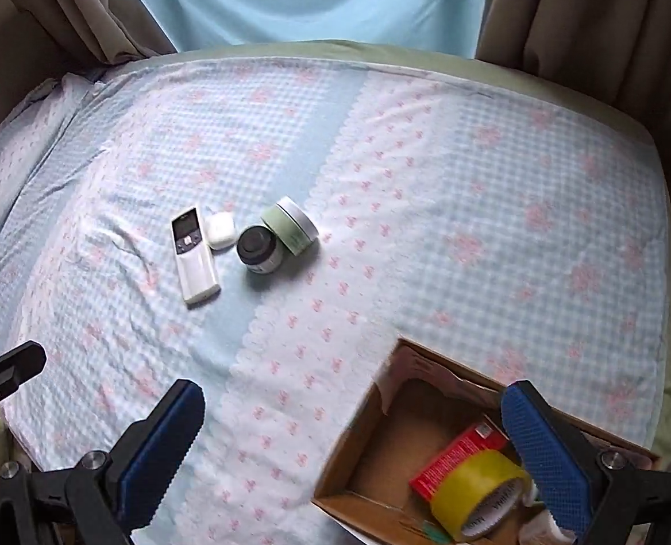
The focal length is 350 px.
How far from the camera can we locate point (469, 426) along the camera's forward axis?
0.296 metres

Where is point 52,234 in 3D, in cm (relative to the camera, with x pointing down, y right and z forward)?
(-8.6, -61.5, 58.4)

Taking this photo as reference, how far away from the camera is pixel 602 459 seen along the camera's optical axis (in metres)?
0.060

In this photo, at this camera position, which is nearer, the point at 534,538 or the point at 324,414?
the point at 534,538

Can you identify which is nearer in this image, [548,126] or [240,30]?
[548,126]

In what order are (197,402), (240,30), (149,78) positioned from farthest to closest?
1. (240,30)
2. (149,78)
3. (197,402)

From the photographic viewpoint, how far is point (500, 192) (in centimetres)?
42.4

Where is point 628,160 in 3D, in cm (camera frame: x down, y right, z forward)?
(-18.5, 46.8, 40.3)

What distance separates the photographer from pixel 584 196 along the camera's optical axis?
0.397 meters

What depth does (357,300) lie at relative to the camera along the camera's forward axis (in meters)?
0.407

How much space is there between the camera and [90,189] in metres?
0.600

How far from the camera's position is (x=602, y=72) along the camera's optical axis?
44.2 centimetres

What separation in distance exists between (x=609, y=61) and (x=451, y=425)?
674 millimetres

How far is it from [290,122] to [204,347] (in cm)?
36.8

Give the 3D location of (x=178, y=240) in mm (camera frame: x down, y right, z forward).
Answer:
(-47, -228, 479)

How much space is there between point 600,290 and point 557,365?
116mm

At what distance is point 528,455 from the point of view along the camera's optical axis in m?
0.086

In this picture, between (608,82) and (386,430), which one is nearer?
(386,430)

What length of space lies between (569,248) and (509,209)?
94 millimetres

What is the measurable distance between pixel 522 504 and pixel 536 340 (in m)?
0.185

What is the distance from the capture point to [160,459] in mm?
80

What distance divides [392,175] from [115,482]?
458mm

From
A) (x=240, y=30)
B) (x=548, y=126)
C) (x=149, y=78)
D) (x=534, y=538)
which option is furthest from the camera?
(x=240, y=30)
